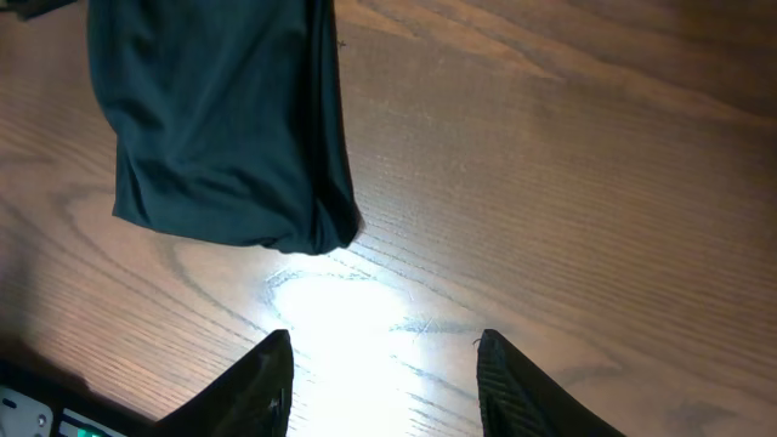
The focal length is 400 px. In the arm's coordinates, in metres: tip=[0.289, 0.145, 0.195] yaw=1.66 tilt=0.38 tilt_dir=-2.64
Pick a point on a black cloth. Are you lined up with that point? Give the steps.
Black cloth: at (214, 71)
Going straight down, the gripper lands at: (430, 242)
Error right in the image: about -0.172 m
Error up in the image: about 0.134 m
Image right, in the arm's axes = (cos(yaw), sin(yaw)) = (cos(1.66), sin(1.66)) = (-0.089, 0.996)
Image up, in the arm's axes = (-sin(yaw), cos(yaw)) = (-0.996, -0.089)
Move = error right * image right + error up * image up = -0.172 * (-0.089, 0.996) + 0.134 * (-0.996, -0.089) = (-0.118, -0.183) m
Goal = tip + move = (0.289, 0.145) + (-0.118, -0.183) = (0.171, -0.038) m
Distance to move = sqrt((-0.118)^2 + (-0.183)^2) = 0.218 m
Lined up (within 0.02 m)? 0.218 >= 0.02, so no
